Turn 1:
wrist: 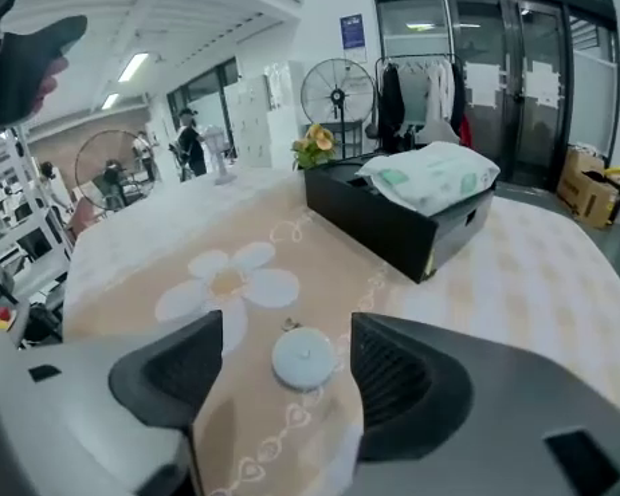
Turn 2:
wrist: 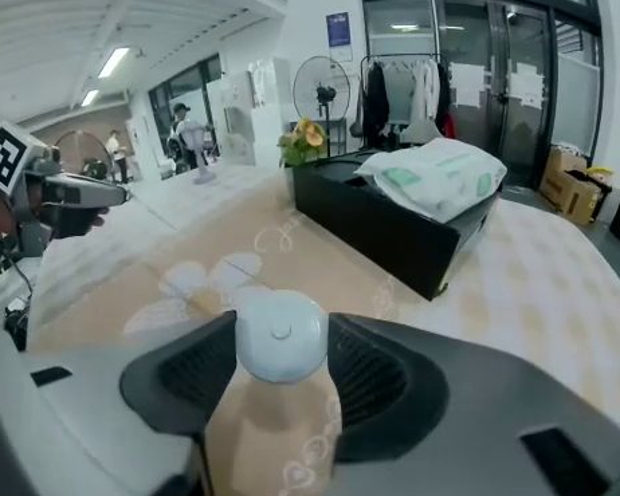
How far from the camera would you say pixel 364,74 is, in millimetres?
2011 millimeters.
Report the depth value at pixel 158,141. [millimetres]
4470 millimeters.
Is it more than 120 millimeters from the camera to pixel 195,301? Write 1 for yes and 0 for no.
1
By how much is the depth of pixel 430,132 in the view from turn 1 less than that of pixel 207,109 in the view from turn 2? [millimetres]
1538 millimeters.
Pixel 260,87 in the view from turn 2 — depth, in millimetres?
2310 millimeters.
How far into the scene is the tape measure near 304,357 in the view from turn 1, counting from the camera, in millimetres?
171 millimeters.
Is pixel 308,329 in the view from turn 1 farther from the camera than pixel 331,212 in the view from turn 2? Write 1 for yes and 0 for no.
0
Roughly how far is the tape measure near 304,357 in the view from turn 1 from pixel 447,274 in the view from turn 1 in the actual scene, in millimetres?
203 millimeters.
